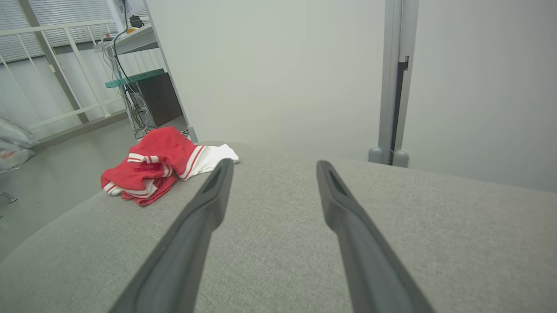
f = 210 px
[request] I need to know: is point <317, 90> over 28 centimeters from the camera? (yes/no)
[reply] yes
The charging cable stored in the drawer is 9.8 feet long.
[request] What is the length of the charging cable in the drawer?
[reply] The charging cable is 9.8 feet long.
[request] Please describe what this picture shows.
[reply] A gripper with two dark fingers points across a grey surface towards a crumpled red and white cloth item, with pale panels behind it and a white railing and window blinds at the upper left.
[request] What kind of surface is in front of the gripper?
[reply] It is a flat, grey surface with a speckled look.
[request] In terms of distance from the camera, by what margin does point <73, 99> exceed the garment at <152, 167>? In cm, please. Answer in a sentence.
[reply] The additional distance from the camera to point <73, 99>, beyond the garment at <152, 167>, is 149.3 centimeters.
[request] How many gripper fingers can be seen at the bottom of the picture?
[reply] There are two gripper fingers.
